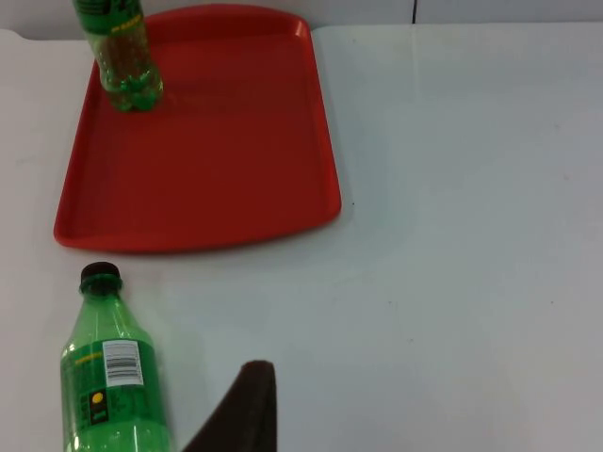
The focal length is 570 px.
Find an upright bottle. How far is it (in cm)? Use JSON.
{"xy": [121, 52], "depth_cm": 58.7}
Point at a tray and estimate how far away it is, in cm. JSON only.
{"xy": [217, 160], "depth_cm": 57.8}
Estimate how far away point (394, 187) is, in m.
0.544
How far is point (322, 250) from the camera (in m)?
0.499
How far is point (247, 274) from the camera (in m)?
0.486
